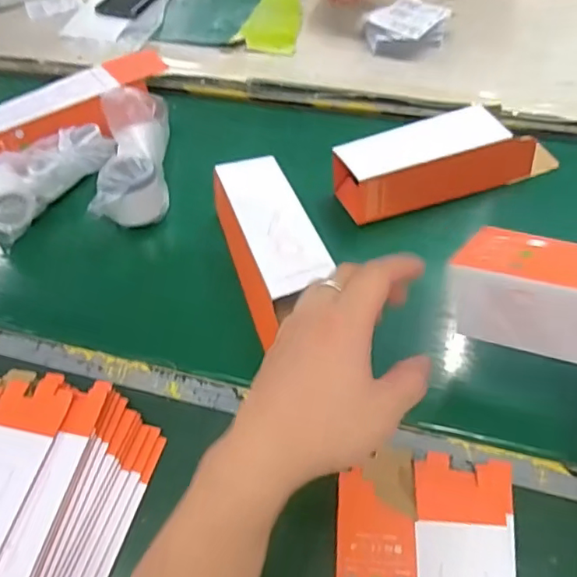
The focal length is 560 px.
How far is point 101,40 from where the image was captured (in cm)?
80.9

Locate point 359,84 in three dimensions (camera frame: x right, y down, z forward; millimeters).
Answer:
(91, -262, 732)

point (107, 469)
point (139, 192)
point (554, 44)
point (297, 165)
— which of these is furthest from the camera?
point (554, 44)

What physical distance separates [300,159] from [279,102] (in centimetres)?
9.9

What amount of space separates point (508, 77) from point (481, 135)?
0.204 meters

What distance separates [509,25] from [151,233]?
0.576 metres

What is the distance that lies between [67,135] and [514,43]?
1.931ft

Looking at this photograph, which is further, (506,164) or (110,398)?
(506,164)

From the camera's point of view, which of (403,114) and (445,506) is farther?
(403,114)

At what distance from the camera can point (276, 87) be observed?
738 millimetres

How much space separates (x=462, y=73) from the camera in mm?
737

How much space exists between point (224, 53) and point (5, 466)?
616 millimetres

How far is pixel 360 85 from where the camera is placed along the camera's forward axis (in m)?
0.732

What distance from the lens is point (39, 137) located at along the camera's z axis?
2.098 ft

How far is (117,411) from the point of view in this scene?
433mm

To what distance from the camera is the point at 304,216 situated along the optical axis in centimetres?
53.1

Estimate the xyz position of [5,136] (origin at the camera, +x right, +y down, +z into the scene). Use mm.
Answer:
(-324, -173, 639)

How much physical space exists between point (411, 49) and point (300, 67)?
0.492 ft

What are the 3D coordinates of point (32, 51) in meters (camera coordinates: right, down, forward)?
(-0.371, -0.342, 0.814)

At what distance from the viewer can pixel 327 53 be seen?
0.776m

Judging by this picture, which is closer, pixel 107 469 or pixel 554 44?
pixel 107 469

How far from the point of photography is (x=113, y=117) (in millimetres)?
628

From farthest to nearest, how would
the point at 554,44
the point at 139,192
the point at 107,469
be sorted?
the point at 554,44
the point at 139,192
the point at 107,469
